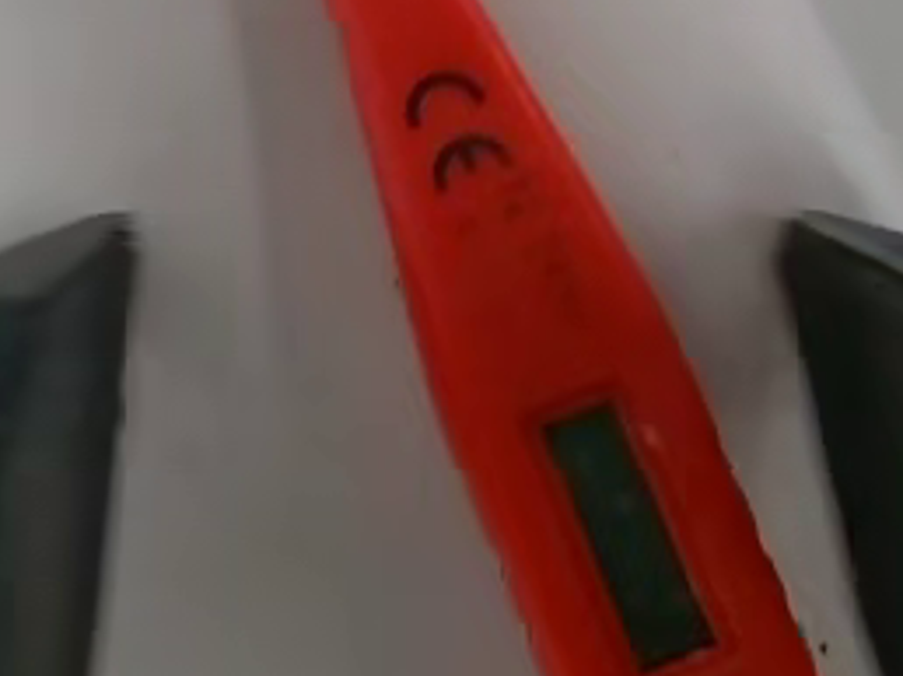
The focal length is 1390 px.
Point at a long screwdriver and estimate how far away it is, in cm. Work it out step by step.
Pixel: (649, 593)
Edges: (421, 344), (631, 257)
Apparent span = √((631 − 421)² + (344 − 257)²) = 227 px
True span ≈ 1.5 cm
Depth = focal length × true span / apparent span = 1390 × 1.5 / 227 = 9.2 cm
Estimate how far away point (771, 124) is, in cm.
10.5
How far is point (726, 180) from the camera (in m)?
0.104
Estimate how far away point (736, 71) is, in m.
0.106
